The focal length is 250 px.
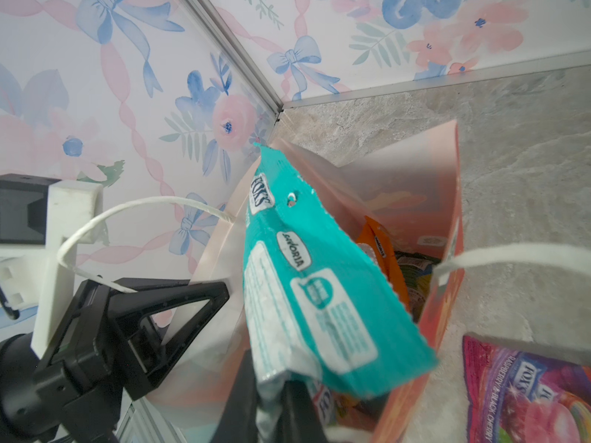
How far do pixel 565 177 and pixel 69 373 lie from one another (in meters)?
0.48

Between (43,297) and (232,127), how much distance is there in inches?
22.60

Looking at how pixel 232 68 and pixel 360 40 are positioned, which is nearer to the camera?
pixel 360 40

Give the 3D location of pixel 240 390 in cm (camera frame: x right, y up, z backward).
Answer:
(-1.4, -4.1, -6.3)

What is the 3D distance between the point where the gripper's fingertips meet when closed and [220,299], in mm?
111

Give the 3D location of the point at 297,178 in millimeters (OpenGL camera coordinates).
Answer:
(0, 19, -116)

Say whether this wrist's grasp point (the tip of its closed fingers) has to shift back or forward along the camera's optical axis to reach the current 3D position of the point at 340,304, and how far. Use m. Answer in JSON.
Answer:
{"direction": "back", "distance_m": 0.018}

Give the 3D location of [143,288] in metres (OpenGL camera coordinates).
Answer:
(-0.109, -0.045, -0.168)

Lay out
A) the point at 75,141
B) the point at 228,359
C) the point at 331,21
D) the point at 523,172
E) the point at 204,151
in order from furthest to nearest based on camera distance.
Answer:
the point at 204,151 → the point at 331,21 → the point at 75,141 → the point at 523,172 → the point at 228,359

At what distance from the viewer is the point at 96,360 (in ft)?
0.39

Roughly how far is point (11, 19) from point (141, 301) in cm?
46.3

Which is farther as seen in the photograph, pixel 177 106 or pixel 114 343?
pixel 177 106

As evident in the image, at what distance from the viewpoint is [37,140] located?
347 millimetres

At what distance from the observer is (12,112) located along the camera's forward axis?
0.32 m

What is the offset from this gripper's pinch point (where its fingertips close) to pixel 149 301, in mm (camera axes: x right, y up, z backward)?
(-86, 1, -62)

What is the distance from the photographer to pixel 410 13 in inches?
15.93

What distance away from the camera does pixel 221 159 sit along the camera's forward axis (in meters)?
0.62

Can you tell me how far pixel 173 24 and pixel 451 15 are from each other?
19.36 inches

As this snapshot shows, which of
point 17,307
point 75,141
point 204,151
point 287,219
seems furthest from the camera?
point 204,151

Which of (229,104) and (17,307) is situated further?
(229,104)

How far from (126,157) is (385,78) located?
528 millimetres

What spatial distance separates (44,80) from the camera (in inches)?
13.60

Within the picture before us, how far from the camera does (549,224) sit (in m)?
0.31

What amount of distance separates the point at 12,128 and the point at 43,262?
37.1 cm

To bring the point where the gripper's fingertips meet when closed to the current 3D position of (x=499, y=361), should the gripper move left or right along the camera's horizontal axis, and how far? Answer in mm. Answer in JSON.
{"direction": "right", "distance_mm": 211}

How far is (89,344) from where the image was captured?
0.12 m

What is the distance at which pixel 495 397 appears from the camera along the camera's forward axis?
0.26 meters
